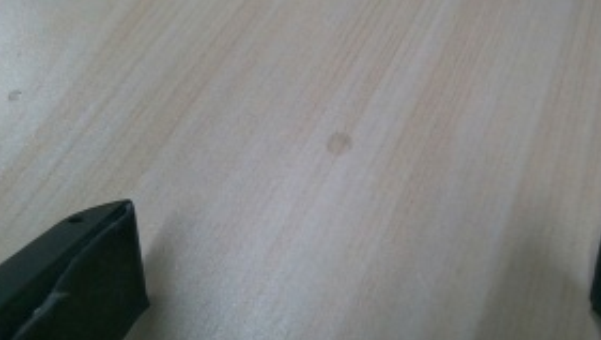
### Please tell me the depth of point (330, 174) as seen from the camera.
11 centimetres

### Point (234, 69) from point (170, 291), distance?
6 centimetres

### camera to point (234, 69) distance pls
13 centimetres

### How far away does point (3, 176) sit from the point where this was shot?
11 centimetres

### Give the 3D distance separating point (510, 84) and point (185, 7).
9 centimetres

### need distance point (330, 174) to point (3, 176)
8 centimetres

